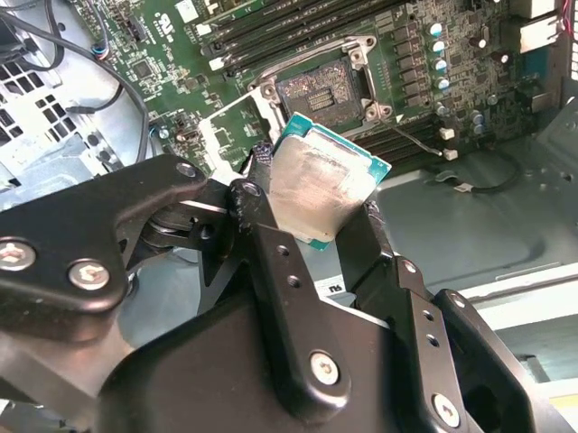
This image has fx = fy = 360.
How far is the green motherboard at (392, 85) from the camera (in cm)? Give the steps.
True size ≈ 31.0 cm
Edges: (135, 85), (536, 85)
Apparent size = 536 - 135 = 401 px
Depth = focal length · true size / apparent size = 360 · 31.0 / 401 = 27.8 cm
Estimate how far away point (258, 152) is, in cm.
13.7
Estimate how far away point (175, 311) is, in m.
0.297
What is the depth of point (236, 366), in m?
0.062
